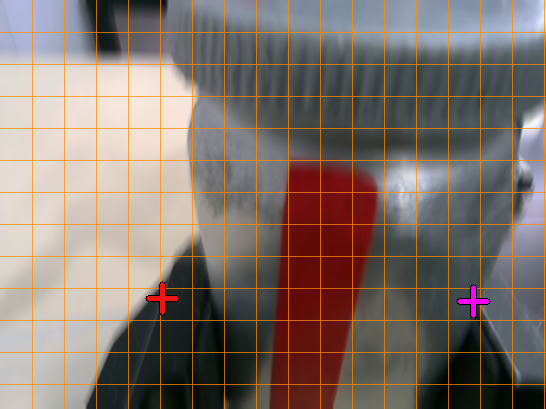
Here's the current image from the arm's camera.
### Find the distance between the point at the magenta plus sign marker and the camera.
6.1 centimetres

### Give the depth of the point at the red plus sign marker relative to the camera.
7.0 centimetres

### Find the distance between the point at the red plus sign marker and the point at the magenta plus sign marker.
4.6 centimetres

